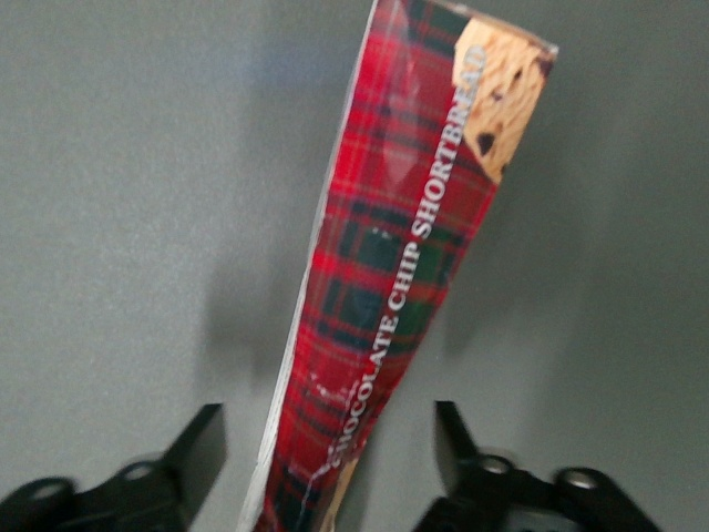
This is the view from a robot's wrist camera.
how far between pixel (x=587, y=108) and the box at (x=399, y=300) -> It's about 4.9 inches.
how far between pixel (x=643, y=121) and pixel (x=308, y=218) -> It's about 5.6 inches.
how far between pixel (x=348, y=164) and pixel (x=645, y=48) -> It's about 5.7 inches.
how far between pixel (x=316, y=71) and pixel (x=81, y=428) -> It's about 6.6 inches.
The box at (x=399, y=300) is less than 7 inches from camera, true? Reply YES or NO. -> YES
